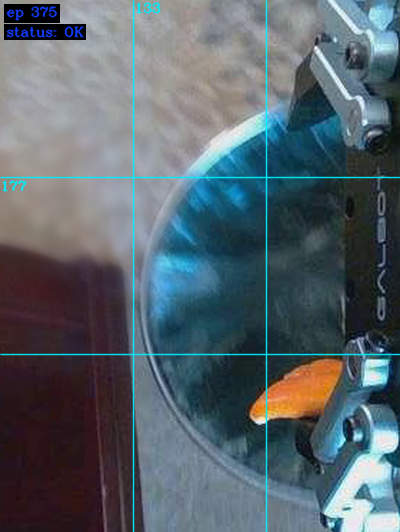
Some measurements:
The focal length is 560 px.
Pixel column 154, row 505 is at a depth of 56.3 cm.
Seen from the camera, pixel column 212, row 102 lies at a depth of 64.4 cm.
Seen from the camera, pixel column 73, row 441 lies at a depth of 53.4 cm.
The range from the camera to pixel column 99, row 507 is 51.4 cm.
